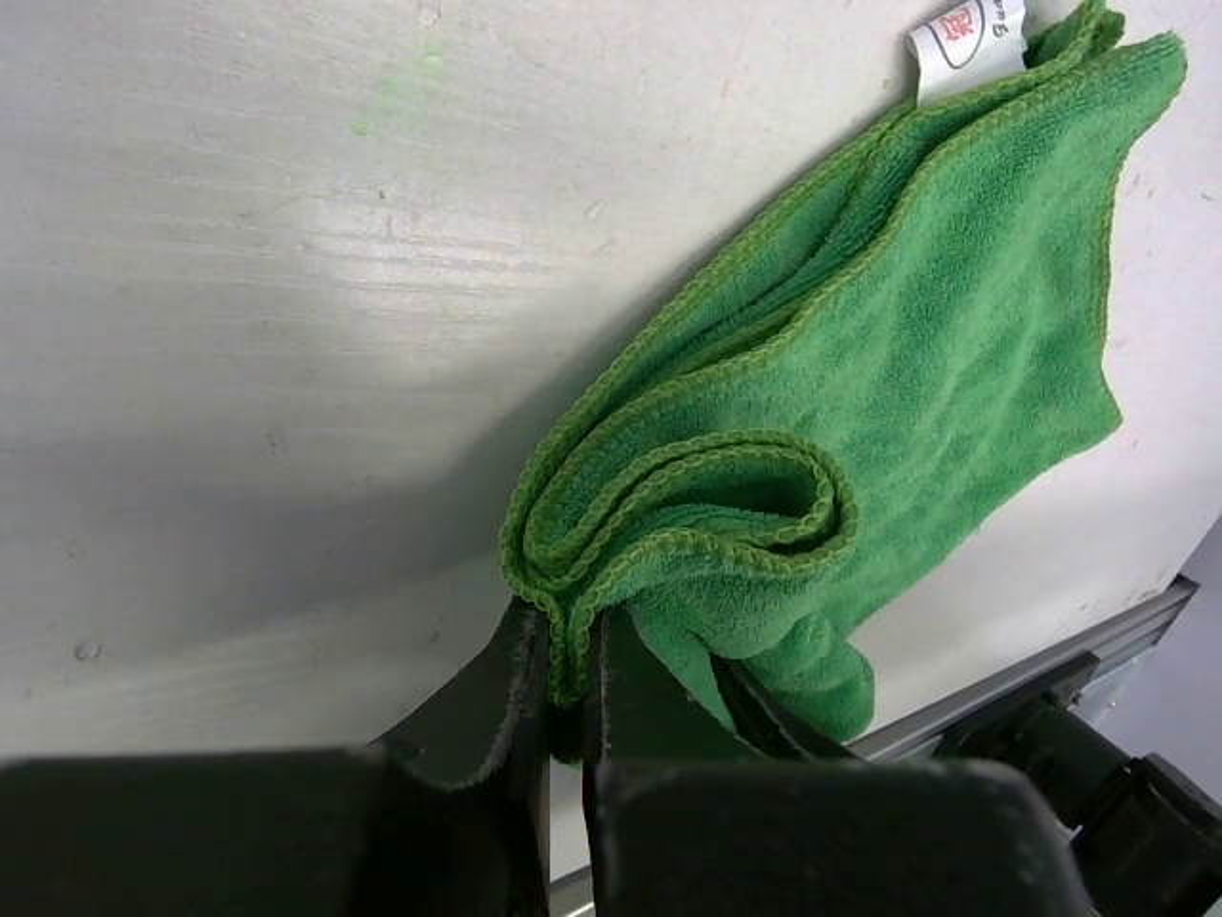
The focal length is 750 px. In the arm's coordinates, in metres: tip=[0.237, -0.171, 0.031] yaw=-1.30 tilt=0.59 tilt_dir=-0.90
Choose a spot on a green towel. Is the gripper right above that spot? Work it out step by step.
Green towel: at (881, 362)
Spot straight below the gripper: (528, 521)
Offset right in the image ≈ 0.092 m
Offset up in the image ≈ 0.020 m
Image right, in the arm's axes = (cos(yaw), sin(yaw)) = (cos(-1.30), sin(-1.30)) = (0.267, -0.964)
Image up, in the arm's axes = (-sin(yaw), cos(yaw)) = (0.964, 0.267)
Move = offset right × image right + offset up × image up = 0.092 × (0.267, -0.964) + 0.020 × (0.964, 0.267) = (0.044, -0.083) m
Goal = tip + move = (0.237, -0.171) + (0.044, -0.083) = (0.281, -0.254) m
Distance to move = √(0.044² + (-0.083)²) = 0.094 m
Lined up (within 0.02 m)? 0.094 ≥ 0.02, so no
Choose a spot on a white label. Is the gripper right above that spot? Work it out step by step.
White label: at (974, 46)
Spot straight below the gripper: (528, 521)
Offset right in the image ≈ 0.114 m
Offset up in the image ≈ 0.088 m
Image right, in the arm's axes = (cos(yaw), sin(yaw)) = (cos(-1.30), sin(-1.30)) = (0.267, -0.964)
Image up, in the arm's axes = (-sin(yaw), cos(yaw)) = (0.964, 0.267)
Move = offset right × image right + offset up × image up = 0.114 × (0.267, -0.964) + 0.088 × (0.964, 0.267) = (0.115, -0.086) m
Goal = tip + move = (0.237, -0.171) + (0.115, -0.086) = (0.352, -0.257) m
Distance to move = √(0.115² + (-0.086)²) = 0.144 m
Lined up (within 0.02 m)? 0.144 ≥ 0.02, so no
